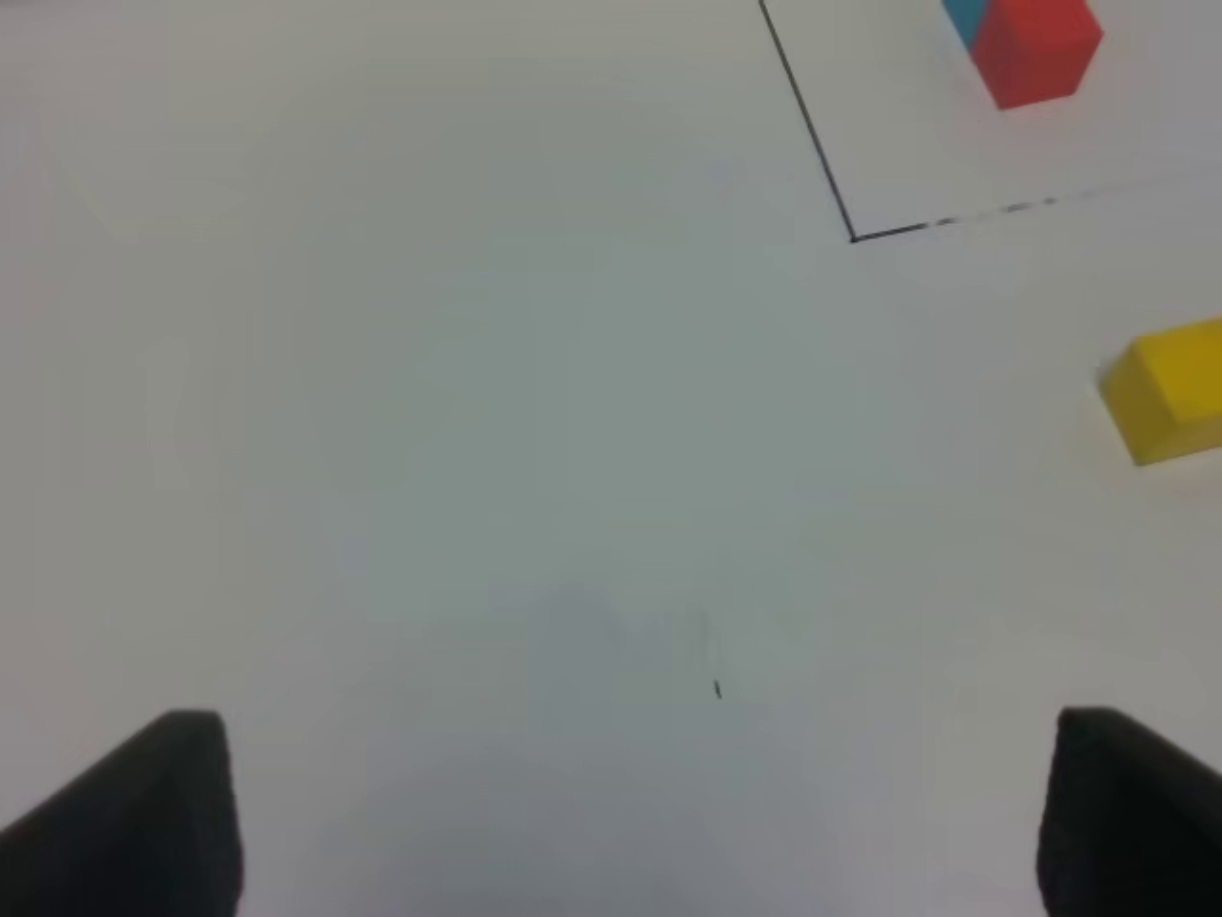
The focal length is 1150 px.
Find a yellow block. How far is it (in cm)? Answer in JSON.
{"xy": [1165, 386], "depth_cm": 44.7}
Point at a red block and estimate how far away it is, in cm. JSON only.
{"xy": [1033, 52], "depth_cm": 53.3}
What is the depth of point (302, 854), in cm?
41.2
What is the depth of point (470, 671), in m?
0.44
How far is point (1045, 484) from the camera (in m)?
0.47
